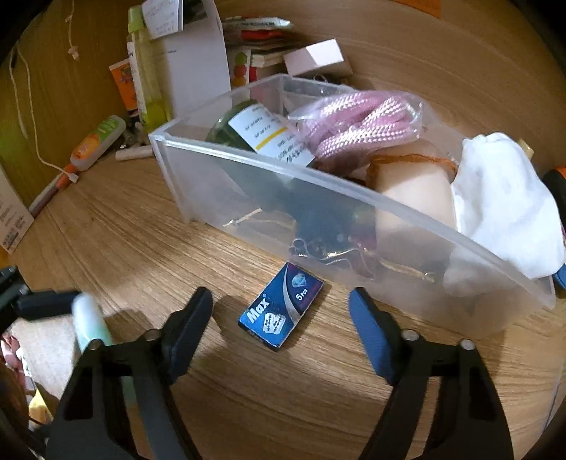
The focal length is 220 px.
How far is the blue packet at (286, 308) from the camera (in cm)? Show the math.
Real span ≈ 2.6 cm
Opposite edges: (263, 291), (300, 318)
Span in pixels = √((300 − 263)² + (318 − 291)²) = 46 px
Distance = focal length × real span / span in pixels = 220 × 2.6 / 46 = 12.4 cm
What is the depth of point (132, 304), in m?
0.12
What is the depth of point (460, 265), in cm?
6.8
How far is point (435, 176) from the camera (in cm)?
10.1
